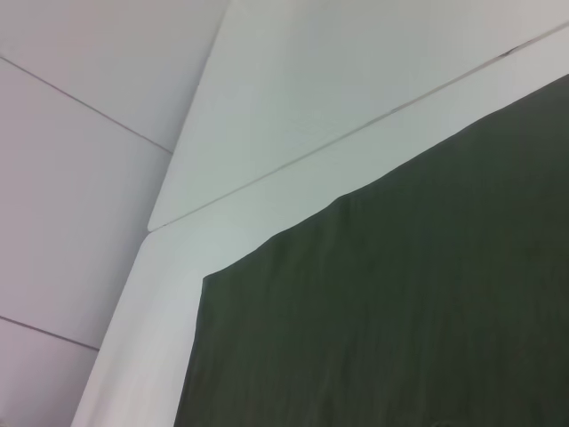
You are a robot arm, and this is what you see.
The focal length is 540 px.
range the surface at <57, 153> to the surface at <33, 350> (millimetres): 331
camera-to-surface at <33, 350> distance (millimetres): 868
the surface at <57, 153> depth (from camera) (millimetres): 939
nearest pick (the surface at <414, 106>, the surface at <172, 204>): surface at <414, 106>
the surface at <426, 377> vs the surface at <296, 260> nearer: surface at <426, 377>
